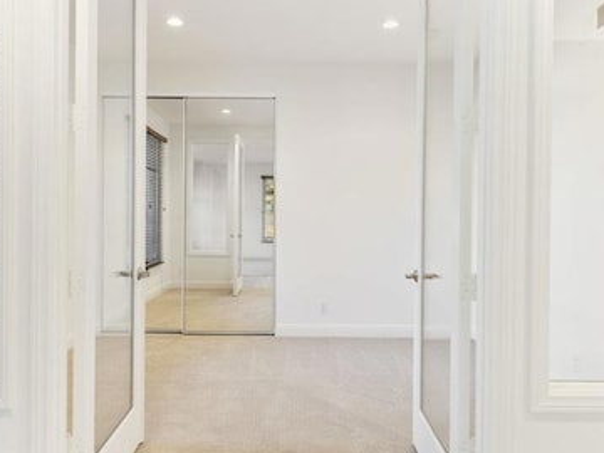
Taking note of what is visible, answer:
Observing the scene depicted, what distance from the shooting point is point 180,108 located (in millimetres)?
5436

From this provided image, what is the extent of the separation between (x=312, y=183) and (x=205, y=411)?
269 cm

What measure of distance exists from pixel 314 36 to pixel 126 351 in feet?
10.00

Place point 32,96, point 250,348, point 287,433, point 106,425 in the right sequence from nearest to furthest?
point 32,96, point 106,425, point 287,433, point 250,348

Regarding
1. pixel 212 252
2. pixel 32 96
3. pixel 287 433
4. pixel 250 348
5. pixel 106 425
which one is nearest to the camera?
pixel 32 96

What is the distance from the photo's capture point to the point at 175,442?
287 centimetres

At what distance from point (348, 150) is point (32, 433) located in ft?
13.5

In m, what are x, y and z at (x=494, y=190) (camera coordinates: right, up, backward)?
(0.63, 0.12, -1.85)

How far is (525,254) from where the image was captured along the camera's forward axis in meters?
1.85

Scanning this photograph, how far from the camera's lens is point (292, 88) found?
5348 millimetres

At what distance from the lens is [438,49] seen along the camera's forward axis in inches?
99.7

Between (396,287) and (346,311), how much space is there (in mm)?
542

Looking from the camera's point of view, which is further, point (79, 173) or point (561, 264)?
point (561, 264)

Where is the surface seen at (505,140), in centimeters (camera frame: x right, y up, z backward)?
(67, 29, -184)

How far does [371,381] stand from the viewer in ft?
13.0

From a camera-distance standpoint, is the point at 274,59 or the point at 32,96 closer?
the point at 32,96

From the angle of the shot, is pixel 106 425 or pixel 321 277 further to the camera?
pixel 321 277

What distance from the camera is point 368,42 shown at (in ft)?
15.4

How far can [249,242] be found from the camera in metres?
6.00

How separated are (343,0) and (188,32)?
4.46 ft

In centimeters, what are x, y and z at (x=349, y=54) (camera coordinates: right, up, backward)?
(43, 157, -502)

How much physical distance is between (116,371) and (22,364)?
70 cm

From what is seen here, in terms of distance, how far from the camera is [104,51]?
2.27 meters
